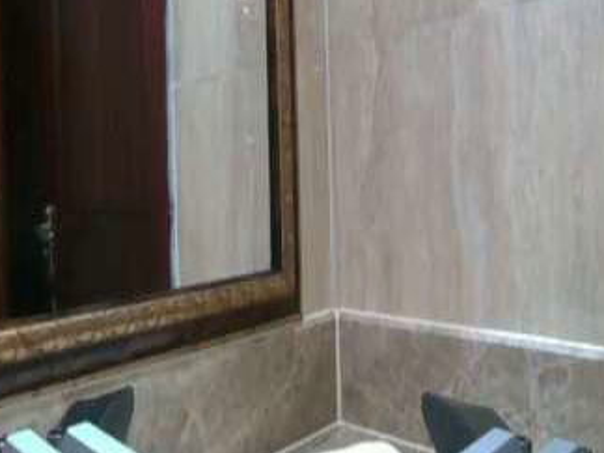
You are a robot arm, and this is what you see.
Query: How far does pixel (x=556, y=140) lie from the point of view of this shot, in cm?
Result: 68.3 cm
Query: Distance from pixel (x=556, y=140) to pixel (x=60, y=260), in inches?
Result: 49.4 in
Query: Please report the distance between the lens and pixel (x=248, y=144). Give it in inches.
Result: 38.7 in
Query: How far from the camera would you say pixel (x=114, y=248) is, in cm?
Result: 137.0 cm
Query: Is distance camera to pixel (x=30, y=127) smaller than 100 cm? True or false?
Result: false
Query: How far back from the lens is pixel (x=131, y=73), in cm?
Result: 129.8 cm
